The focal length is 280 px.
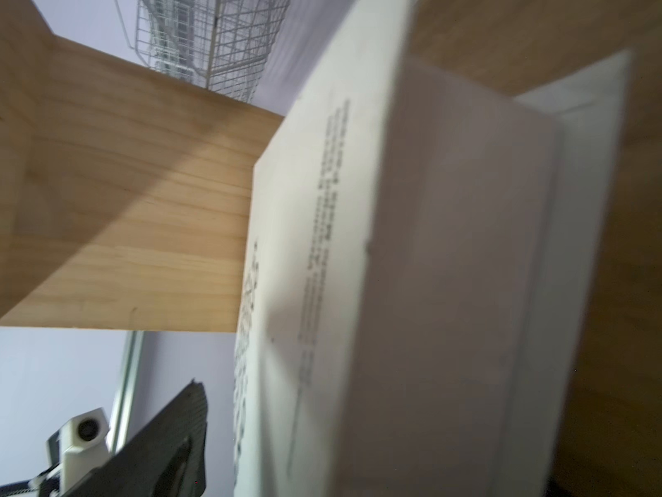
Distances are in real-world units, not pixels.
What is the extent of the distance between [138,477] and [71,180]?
0.224 metres

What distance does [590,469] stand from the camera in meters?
0.066

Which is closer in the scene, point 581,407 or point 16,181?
point 581,407

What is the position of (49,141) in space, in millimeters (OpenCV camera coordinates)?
(-211, -75, 195)

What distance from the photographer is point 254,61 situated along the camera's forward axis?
0.253m

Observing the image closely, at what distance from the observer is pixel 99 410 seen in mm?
293

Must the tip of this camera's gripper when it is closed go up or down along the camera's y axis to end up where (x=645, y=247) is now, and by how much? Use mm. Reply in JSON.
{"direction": "up", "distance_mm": 48}

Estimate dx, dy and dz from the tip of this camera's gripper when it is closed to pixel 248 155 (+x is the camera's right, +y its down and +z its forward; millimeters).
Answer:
(-73, -131, 166)

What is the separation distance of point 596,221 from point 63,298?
0.293 m

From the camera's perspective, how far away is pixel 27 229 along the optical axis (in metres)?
0.188

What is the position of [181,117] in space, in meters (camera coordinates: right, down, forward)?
(-0.133, -0.108, 0.236)

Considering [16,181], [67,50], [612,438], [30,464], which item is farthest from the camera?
[30,464]

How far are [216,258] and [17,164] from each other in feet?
0.473

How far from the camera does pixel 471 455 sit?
6.6 cm

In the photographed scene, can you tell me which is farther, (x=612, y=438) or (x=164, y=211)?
(x=164, y=211)

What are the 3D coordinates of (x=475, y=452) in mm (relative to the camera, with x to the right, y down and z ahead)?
(33, 43, 67)

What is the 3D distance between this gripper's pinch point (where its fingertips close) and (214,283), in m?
0.181

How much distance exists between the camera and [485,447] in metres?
0.067

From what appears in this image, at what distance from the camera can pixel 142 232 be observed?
0.221m

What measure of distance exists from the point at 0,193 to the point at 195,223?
0.118 meters

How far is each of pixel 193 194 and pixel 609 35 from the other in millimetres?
255

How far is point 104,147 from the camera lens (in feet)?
0.692

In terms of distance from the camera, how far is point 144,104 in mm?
224

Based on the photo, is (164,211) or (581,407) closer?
(581,407)

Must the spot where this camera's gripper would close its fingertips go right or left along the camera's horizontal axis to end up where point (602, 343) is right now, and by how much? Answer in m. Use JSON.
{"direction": "right", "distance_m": 0.067}

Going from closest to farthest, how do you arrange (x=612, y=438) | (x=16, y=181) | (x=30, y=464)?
(x=612, y=438), (x=16, y=181), (x=30, y=464)

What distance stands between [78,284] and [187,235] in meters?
0.082
